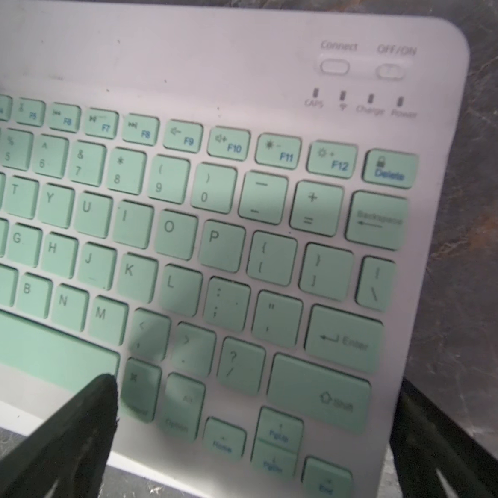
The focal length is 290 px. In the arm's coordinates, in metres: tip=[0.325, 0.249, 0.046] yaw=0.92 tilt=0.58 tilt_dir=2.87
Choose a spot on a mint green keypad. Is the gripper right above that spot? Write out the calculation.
Mint green keypad: pixel (237, 374)
Where the gripper would land: (251, 397)
Gap right in the picture ≈ -0.004 m
Gap up in the picture ≈ 0.007 m
Picture right, in the arm's axes = (cos(yaw), sin(yaw)) = (cos(0.92), sin(0.92)) = (0.606, 0.796)
Picture up, in the arm's axes = (-sin(yaw), cos(yaw)) = (-0.796, 0.606)
Move = gap right × picture right + gap up × picture up = -0.004 × (0.606, 0.796) + 0.007 × (-0.796, 0.606) = (-0.008, 0.001) m
New position = tip + move = (0.325, 0.249) + (-0.008, 0.001) = (0.317, 0.250) m
Distance to move = √((-0.008)² + 0.001²) = 0.008 m
Lined up (within 0.02 m)? 0.008 < 0.02, so yes
